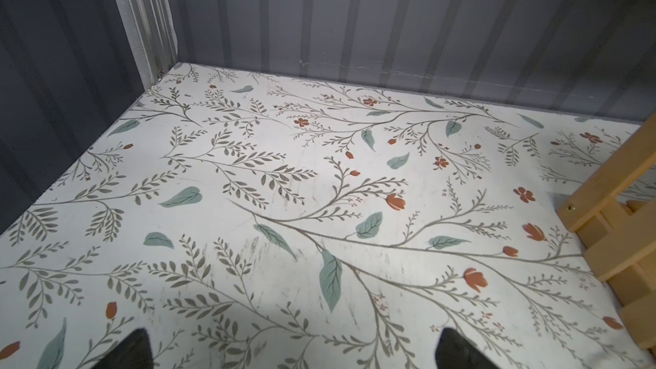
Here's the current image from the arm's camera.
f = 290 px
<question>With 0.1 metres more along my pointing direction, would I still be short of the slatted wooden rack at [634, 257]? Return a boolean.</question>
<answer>false</answer>
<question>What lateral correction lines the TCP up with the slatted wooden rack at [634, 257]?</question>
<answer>right by 0.211 metres</answer>
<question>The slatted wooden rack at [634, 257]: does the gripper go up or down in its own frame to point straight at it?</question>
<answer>down</answer>
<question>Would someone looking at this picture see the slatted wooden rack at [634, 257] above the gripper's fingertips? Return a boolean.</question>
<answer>true</answer>
